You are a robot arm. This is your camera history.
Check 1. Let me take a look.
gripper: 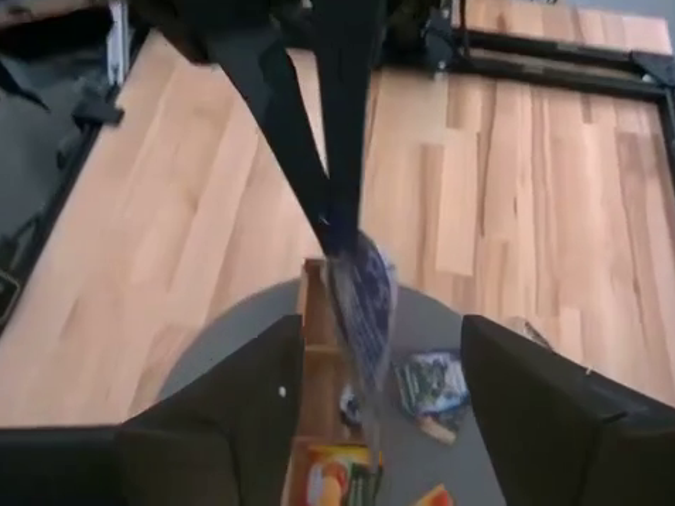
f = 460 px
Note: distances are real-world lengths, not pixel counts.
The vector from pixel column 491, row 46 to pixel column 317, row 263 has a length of 17.3 inches.
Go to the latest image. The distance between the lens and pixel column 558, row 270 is 20.1 inches.
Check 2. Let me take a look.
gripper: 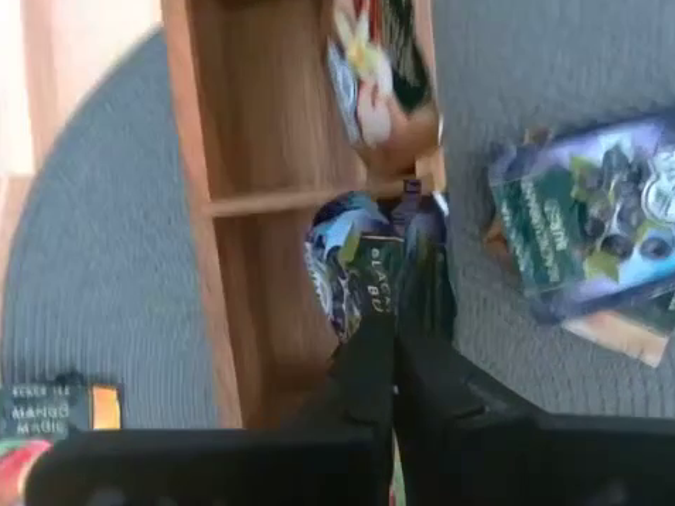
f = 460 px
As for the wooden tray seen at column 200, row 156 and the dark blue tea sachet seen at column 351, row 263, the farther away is the wooden tray.
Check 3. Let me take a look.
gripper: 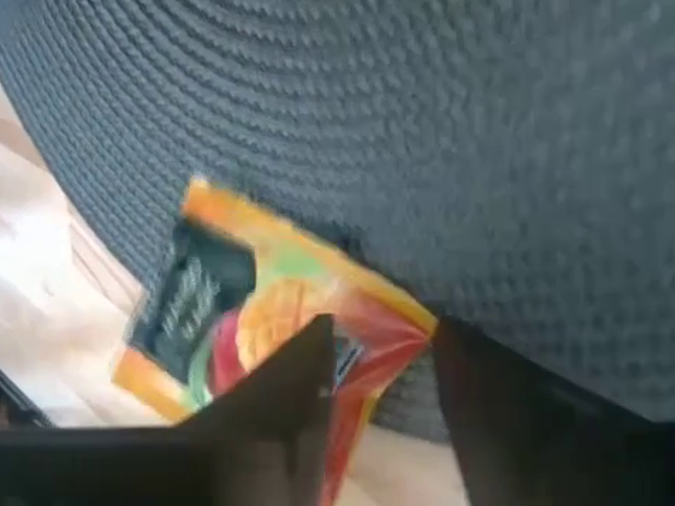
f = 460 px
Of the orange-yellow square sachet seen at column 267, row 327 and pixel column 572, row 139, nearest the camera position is pixel column 572, row 139.
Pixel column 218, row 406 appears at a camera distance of 2.5 inches.
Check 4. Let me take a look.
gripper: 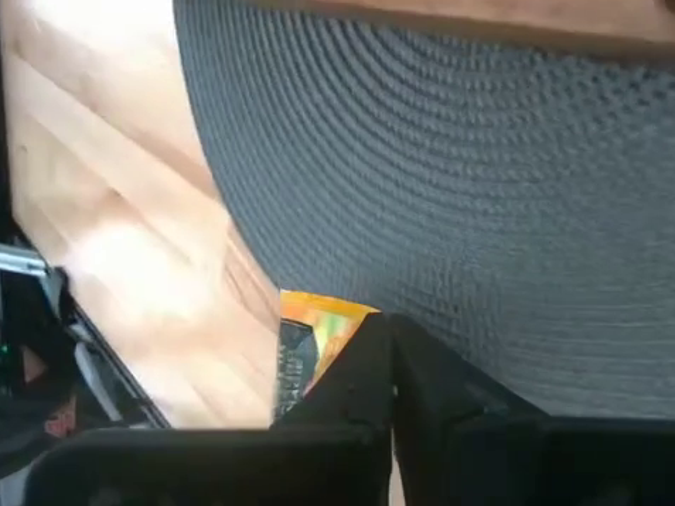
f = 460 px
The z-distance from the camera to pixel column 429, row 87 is 6.1 inches.
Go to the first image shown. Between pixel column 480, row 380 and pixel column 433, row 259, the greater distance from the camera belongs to pixel column 433, row 259.
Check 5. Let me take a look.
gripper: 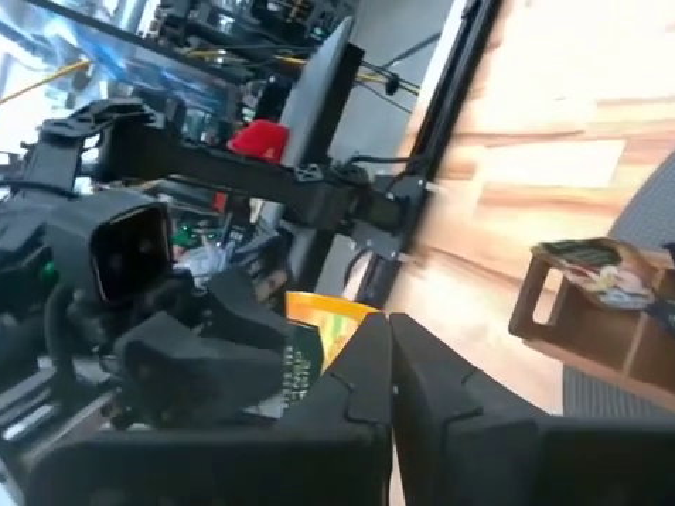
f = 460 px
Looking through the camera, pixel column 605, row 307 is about 12.0 inches away.
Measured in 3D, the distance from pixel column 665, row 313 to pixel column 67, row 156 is 18.4 inches.
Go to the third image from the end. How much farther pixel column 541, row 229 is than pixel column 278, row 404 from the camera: 1.0 inches.
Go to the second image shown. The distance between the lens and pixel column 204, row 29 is 5.8 inches.
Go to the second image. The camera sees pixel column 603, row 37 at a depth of 6.4 inches.
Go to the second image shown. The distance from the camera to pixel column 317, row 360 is 7.2 inches.
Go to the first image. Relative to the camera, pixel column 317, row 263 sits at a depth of 17.0 inches.
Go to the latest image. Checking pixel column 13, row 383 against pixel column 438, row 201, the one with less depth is pixel column 13, row 383.
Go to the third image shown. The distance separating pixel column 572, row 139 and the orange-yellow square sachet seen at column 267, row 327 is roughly 3.2 inches.
